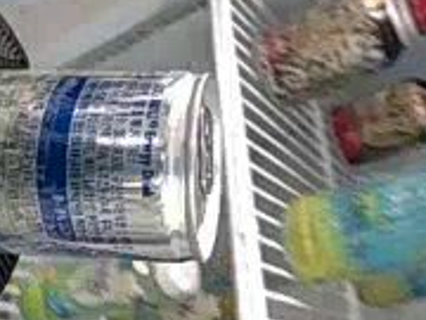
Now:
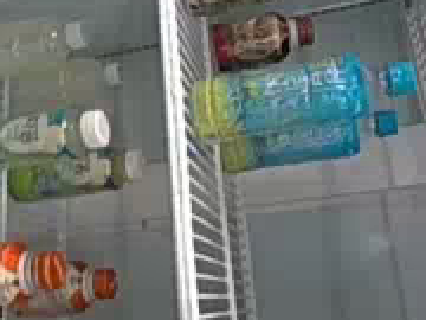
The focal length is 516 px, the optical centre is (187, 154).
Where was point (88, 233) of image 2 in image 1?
out of view
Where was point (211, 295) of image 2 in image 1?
out of view
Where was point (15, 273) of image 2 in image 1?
out of view
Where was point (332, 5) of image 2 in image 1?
out of view
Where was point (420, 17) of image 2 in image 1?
out of view
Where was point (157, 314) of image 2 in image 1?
out of view
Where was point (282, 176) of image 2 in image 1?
out of view
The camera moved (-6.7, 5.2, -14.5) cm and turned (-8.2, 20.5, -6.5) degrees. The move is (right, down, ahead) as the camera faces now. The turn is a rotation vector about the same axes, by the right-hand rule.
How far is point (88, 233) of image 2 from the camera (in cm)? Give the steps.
In image 1: out of view, so can't triangulate
Depth ≈ 79.1 cm
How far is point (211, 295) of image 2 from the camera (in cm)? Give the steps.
In image 1: out of view, so can't triangulate
Depth ≈ 47.2 cm
